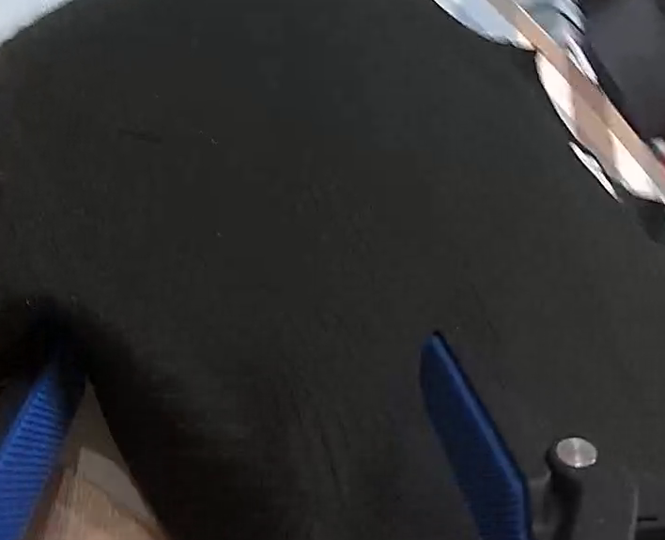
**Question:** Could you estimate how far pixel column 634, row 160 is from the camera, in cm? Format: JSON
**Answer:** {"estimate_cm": 47.4}

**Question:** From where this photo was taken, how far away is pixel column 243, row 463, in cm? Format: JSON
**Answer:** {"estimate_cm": 12.4}

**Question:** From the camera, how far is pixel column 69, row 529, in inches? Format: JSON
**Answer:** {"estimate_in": 4.2}

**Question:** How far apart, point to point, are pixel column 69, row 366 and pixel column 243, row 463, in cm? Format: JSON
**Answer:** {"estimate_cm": 4.4}

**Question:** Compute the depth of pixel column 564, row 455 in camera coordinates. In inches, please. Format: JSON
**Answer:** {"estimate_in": 3.2}

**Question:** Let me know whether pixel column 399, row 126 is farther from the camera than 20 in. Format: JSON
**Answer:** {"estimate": false}

